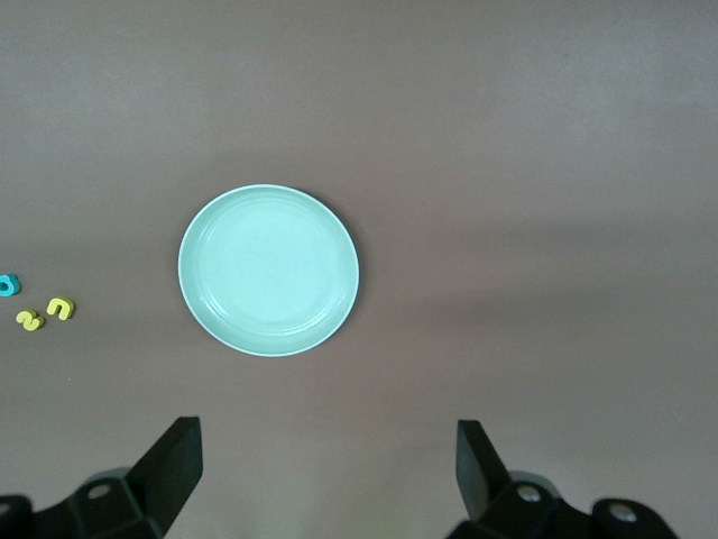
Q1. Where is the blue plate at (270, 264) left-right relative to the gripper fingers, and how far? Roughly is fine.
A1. I'd say 9 centimetres left.

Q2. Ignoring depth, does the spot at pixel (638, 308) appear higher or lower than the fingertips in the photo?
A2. In the photo, the spot at pixel (638, 308) appears higher than the fingertips.

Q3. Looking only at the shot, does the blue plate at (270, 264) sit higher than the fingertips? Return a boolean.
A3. True.

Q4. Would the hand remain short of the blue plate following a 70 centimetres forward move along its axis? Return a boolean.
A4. false

